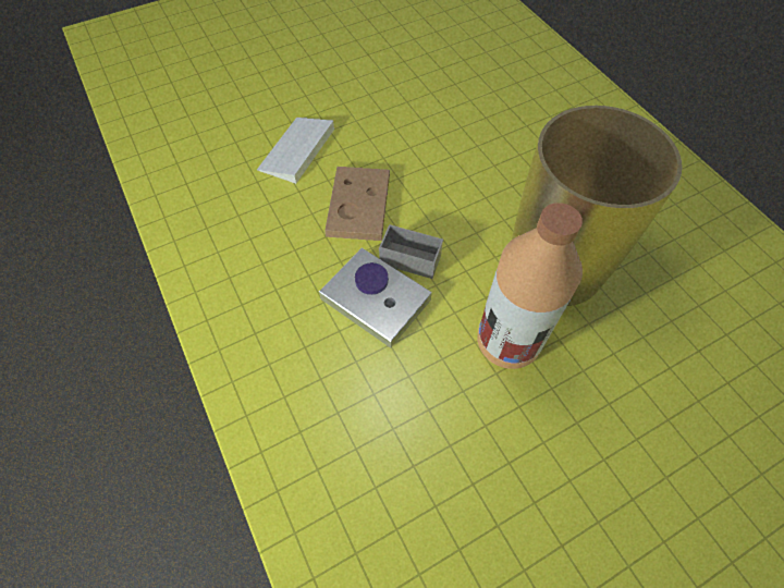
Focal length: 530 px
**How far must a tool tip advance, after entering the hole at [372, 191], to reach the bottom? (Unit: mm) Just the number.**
4

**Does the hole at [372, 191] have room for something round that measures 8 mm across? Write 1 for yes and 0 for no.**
1

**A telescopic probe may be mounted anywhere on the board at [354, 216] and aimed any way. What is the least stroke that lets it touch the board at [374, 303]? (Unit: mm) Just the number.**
24

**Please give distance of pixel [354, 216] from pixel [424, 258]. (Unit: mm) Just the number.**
101

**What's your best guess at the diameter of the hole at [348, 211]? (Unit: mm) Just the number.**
26

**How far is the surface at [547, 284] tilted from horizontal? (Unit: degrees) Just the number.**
63

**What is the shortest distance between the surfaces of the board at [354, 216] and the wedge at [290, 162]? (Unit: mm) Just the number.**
41

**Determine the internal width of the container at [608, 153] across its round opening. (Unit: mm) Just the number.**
116

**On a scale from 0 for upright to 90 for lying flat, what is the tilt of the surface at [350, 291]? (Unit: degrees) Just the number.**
89

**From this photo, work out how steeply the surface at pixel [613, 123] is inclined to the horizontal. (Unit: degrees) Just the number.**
90

